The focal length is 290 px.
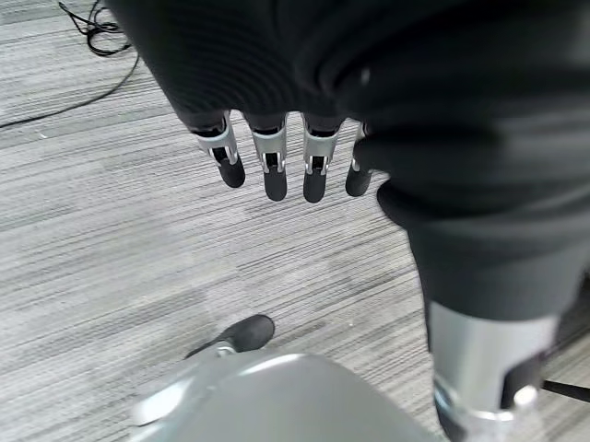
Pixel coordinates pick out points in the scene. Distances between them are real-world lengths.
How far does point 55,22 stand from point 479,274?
101.5cm

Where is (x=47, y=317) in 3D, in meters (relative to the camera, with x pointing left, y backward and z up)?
(0.465, -0.531, -0.144)

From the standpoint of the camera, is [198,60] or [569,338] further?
[569,338]

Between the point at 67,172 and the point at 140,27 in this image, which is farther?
the point at 67,172

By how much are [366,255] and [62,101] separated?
2.512 feet

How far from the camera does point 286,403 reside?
22.2 centimetres

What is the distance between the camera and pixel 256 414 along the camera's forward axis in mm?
217

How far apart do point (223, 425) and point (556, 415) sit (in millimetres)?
914

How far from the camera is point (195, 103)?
3.41 inches

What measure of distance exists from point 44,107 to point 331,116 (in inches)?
32.21

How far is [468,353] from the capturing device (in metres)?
0.079

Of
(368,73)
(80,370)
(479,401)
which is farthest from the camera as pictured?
(80,370)

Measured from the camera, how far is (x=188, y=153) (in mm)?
658

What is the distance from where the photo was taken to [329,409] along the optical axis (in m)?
0.215

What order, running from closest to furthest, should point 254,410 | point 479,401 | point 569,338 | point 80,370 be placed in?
point 479,401 → point 254,410 → point 80,370 → point 569,338

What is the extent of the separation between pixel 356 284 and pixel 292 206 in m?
0.231

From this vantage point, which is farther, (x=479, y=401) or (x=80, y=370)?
(x=80, y=370)

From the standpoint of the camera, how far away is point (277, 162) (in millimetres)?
164

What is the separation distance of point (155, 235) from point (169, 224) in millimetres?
35

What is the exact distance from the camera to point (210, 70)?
0.073 metres

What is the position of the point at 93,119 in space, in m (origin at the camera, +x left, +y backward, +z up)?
(0.452, -0.632, 0.262)

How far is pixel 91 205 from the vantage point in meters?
0.590

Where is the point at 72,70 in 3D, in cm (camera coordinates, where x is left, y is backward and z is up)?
(51.9, -65.4, 38.4)
